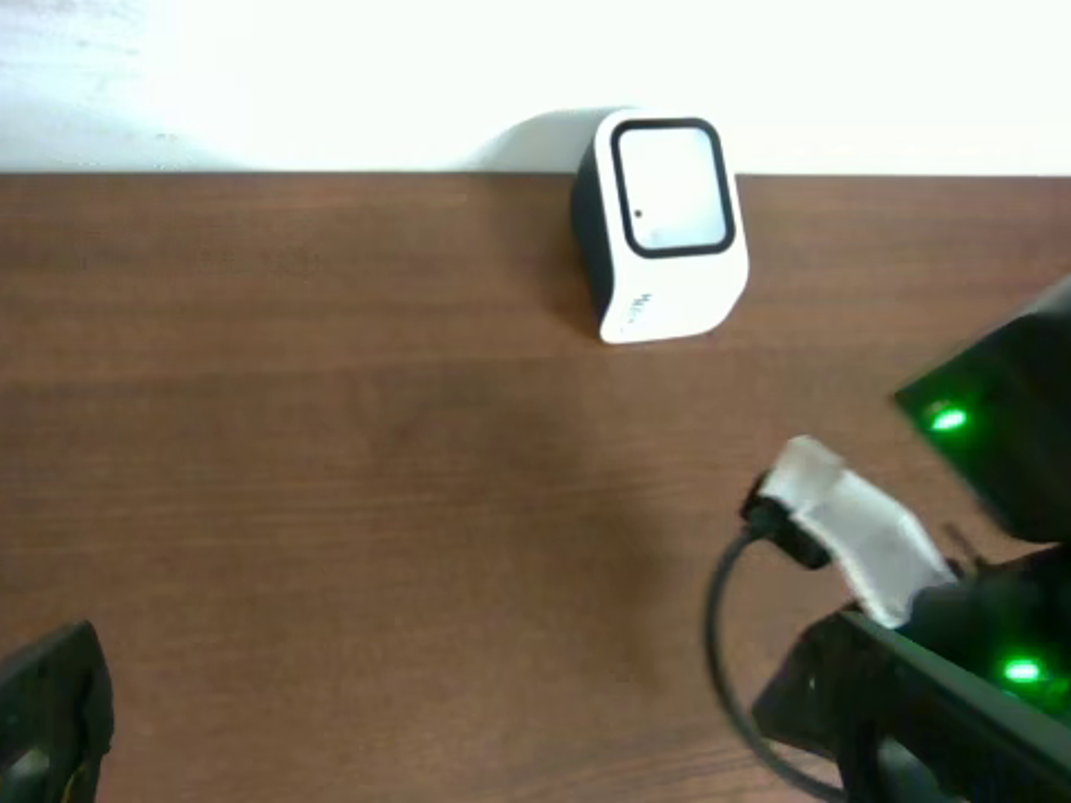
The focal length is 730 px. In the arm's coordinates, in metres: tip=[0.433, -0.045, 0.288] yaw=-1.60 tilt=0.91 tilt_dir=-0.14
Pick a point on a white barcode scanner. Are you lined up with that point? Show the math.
White barcode scanner: at (657, 221)
Spot straight below the gripper: (380, 728)
Gap right in the picture ≈ 0.147 m
Gap up in the picture ≈ 0.282 m
Picture right, in the arm's axes = (cos(yaw), sin(yaw)) = (cos(-1.60), sin(-1.60)) = (-0.029, -1.000)
Picture up, in the arm's axes = (-sin(yaw), cos(yaw)) = (1.000, -0.029)
Move = gap right * picture right + gap up * picture up = 0.147 * (-0.029, -1.000) + 0.282 * (1.000, -0.029) = (0.278, -0.155) m
New position = tip + move = (0.433, -0.045) + (0.278, -0.155) = (0.711, -0.200) m
Distance to move = sqrt(0.278^2 + (-0.155)^2) = 0.318 m
Lined up (within 0.02 m)? 0.318 >= 0.02, so no
